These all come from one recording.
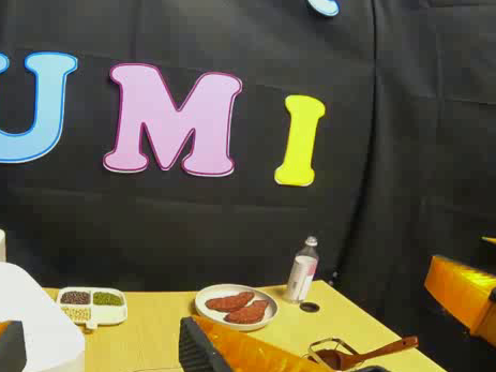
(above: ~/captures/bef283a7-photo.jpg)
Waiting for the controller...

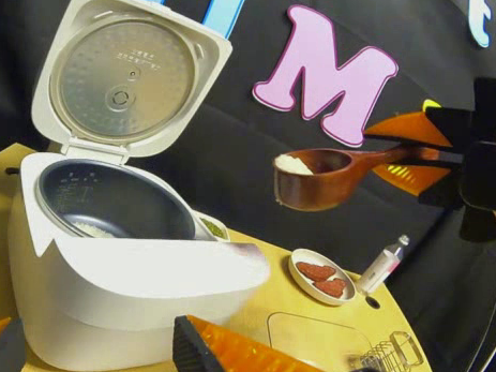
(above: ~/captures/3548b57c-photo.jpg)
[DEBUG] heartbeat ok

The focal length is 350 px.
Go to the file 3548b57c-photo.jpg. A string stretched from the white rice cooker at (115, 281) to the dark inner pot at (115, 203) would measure 281 mm.
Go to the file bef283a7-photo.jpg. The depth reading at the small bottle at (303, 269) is 845 mm.
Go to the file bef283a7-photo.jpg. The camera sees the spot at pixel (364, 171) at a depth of 1160 mm.
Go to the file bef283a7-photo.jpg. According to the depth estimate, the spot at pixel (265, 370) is 104 mm from the camera.
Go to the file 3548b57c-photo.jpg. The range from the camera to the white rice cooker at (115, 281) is 213 mm.
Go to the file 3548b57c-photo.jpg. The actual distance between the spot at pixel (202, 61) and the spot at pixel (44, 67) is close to 219 mm.
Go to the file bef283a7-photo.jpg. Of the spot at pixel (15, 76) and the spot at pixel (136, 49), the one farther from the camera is the spot at pixel (136, 49).
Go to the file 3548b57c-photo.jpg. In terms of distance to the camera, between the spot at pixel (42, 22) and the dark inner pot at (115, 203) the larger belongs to the spot at pixel (42, 22).
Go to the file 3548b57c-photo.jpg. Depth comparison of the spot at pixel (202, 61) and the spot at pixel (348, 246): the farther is the spot at pixel (348, 246).
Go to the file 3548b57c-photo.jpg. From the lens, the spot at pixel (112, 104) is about 418 mm away.
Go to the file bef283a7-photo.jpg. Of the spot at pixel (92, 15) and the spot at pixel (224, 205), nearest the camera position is the spot at pixel (92, 15).
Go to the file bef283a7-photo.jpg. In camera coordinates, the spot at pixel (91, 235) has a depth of 789 mm.
